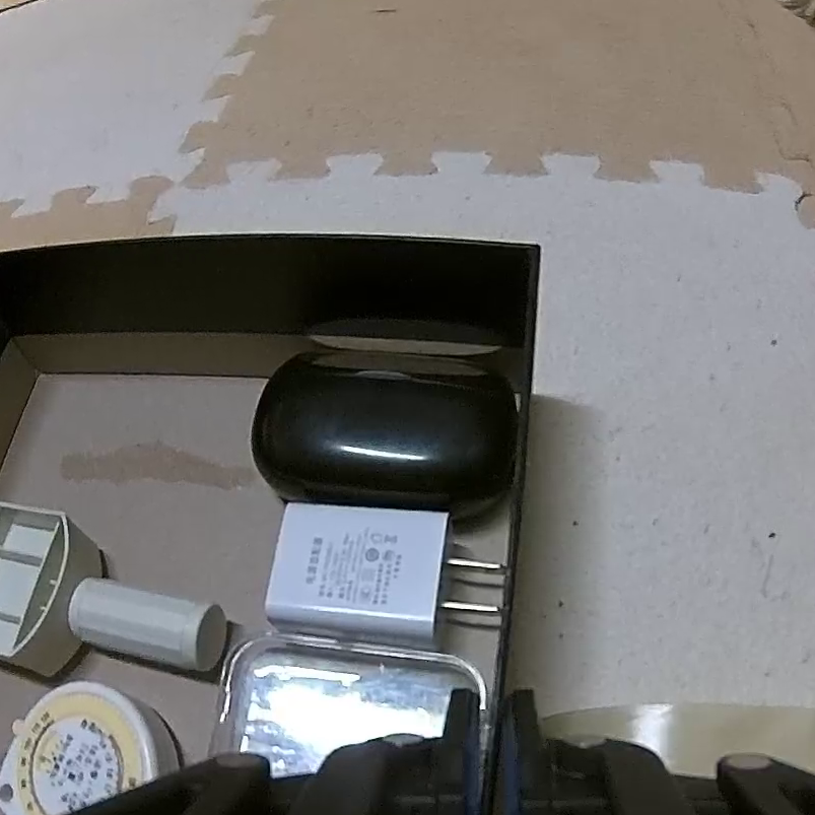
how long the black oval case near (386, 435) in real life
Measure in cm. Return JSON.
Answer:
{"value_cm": 7.9}
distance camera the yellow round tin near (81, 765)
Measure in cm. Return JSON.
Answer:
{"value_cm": 17.6}
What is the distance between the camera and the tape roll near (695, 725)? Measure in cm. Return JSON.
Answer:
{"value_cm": 19.9}
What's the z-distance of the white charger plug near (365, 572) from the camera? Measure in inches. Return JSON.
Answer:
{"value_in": 7.7}
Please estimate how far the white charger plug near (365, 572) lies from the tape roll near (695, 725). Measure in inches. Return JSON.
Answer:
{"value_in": 3.9}
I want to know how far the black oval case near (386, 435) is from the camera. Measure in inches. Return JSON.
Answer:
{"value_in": 8.2}
